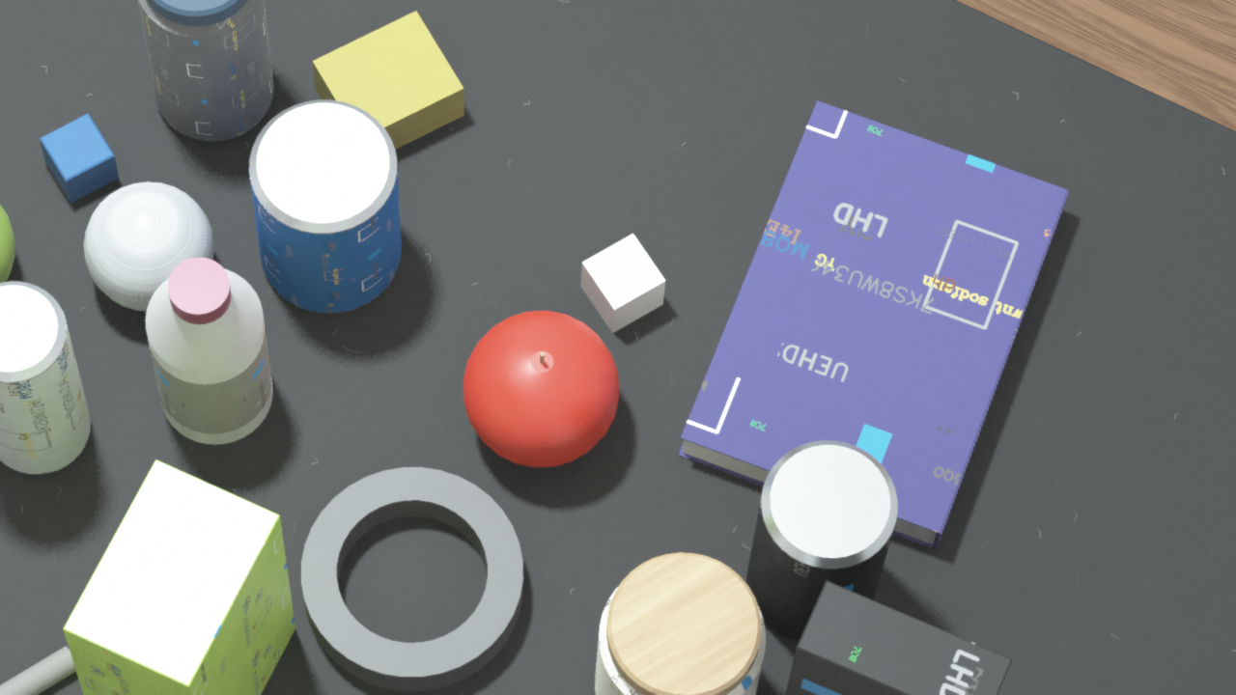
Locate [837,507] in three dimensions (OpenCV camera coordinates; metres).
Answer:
(0.106, 0.077, 1.877)

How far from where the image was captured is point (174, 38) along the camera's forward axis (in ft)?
6.442

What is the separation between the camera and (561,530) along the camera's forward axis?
1.998 meters

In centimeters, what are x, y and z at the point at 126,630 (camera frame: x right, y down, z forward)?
(-22.6, 13.0, 179.4)

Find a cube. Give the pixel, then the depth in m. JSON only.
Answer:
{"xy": [623, 283], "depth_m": 2.018}

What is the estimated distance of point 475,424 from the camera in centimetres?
197.4

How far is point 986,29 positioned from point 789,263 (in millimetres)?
189

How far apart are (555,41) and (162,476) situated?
0.403 metres

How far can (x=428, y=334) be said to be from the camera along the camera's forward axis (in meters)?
2.037

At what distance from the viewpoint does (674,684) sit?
6.103 ft

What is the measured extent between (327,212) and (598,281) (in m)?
0.158

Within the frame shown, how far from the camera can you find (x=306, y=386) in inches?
79.67

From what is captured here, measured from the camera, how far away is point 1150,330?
2.051m

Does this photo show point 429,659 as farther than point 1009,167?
No

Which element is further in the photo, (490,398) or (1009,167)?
(1009,167)

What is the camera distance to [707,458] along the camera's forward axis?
2.009m

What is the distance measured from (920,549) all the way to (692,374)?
0.494 ft

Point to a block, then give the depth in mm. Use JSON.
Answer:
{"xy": [394, 79], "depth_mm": 2057}
